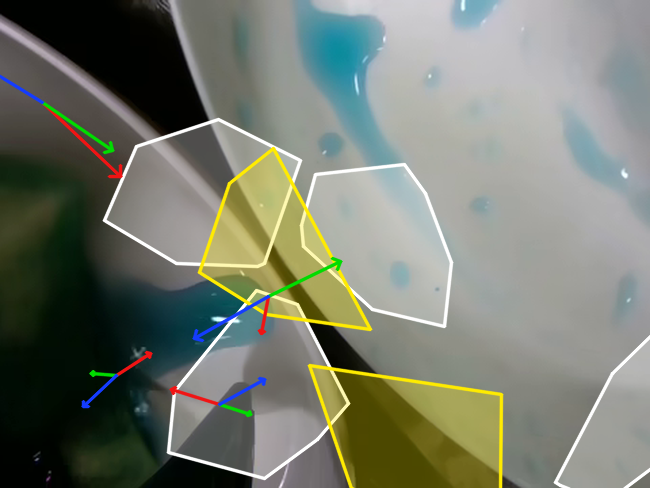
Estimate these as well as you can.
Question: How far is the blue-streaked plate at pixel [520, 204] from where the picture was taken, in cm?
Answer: 8.1

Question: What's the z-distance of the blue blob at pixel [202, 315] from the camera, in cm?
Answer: 9.6

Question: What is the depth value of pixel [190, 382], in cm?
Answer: 10.4

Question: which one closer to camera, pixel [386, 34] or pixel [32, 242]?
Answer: pixel [386, 34]

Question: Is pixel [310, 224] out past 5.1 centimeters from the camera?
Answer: Yep.

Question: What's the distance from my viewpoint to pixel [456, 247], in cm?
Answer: 8.5

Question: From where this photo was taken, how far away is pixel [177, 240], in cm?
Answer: 9.2

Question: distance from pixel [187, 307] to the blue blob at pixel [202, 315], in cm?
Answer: 0.4

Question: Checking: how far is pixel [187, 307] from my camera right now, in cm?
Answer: 9.7

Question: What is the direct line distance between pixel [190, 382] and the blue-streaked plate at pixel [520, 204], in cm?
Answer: 8.2

